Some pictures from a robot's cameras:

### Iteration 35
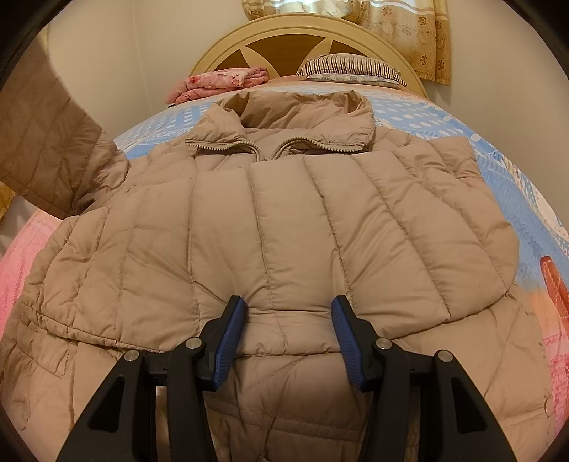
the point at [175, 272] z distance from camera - 116 millimeters

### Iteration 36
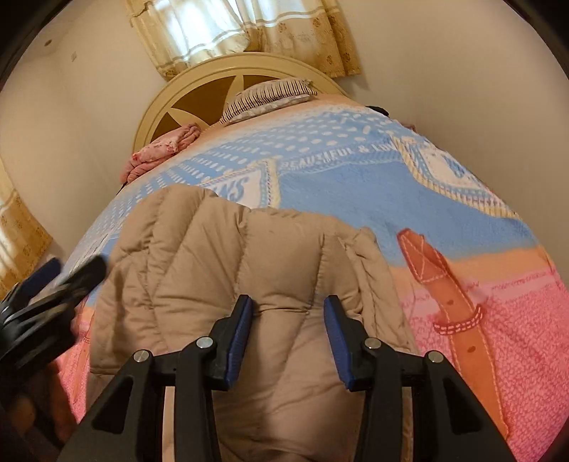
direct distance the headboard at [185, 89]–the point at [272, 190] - 1507 millimeters
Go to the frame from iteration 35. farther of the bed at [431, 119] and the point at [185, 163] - the bed at [431, 119]
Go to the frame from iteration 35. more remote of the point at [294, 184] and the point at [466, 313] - the point at [294, 184]
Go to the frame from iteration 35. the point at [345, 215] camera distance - 130 millimeters
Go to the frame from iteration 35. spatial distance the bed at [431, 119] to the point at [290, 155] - 463 millimeters
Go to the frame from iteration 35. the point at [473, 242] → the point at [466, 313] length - 46 millimeters
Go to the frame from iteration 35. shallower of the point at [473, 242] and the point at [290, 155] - the point at [473, 242]
